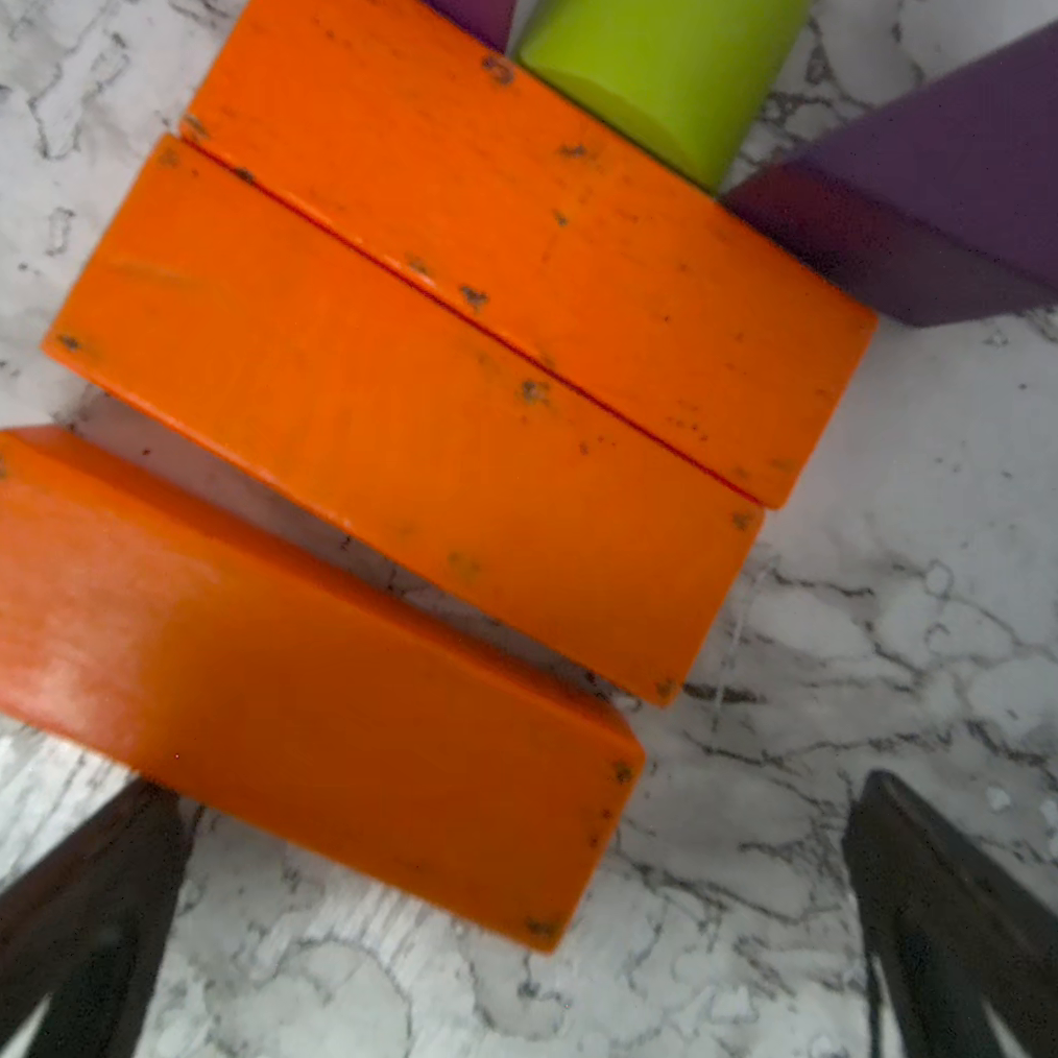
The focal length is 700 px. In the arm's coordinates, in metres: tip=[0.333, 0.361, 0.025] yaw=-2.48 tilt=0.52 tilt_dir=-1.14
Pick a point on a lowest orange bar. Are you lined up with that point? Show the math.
Lowest orange bar: at (104, 609)
Spot straight below the gripper: (531, 831)
Gap right in the image ~ -0.051 m
Gap up in the image ~ 0.030 m
Image right, in the arm's axes = (cos(yaw), sin(yaw)) = (cos(-2.48), sin(-2.48)) = (-0.789, -0.614)
Image up, in the arm's axes = (-sin(yaw), cos(yaw)) = (0.614, -0.789)
Move = gap right * image right + gap up * image up = -0.051 * (-0.789, -0.614) + 0.030 * (0.614, -0.789) = (0.059, 0.008) m
New position = tip + move = (0.333, 0.361) + (0.059, 0.008) = (0.392, 0.369) m
Distance to move = sqrt(0.059**2 + 0.008**2) = 0.060 m
Lined up (within 0.02 m)? 0.060 >= 0.02, so no
